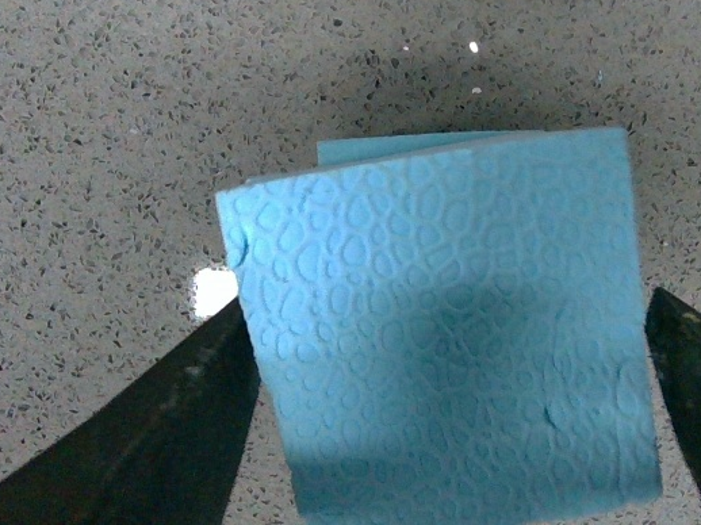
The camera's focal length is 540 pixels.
Query: What left-right and up-down translation of the end effector aligns it with the resting blue block at (x=444, y=301), leaving depth alone?
Result: Slide 0.003 m left and 0.018 m up.
